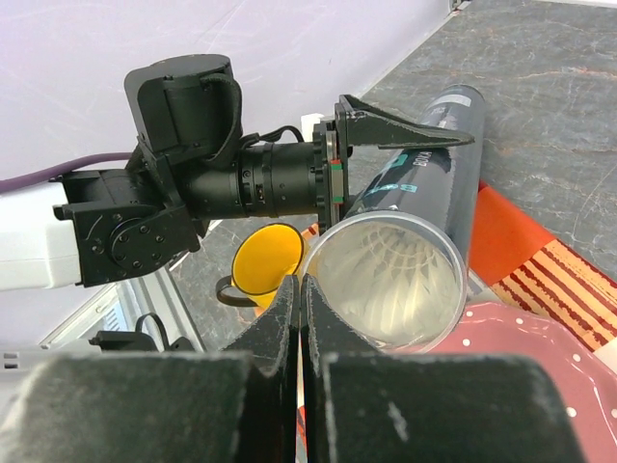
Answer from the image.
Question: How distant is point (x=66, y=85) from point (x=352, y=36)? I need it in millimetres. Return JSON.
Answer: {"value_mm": 440}

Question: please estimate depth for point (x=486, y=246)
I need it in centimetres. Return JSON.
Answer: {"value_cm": 39.3}

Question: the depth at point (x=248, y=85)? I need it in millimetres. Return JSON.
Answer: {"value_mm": 585}

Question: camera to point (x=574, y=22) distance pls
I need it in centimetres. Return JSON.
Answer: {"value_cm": 51.5}

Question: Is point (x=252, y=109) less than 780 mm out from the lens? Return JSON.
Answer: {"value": true}

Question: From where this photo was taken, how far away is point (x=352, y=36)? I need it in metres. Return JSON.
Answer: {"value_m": 0.634}

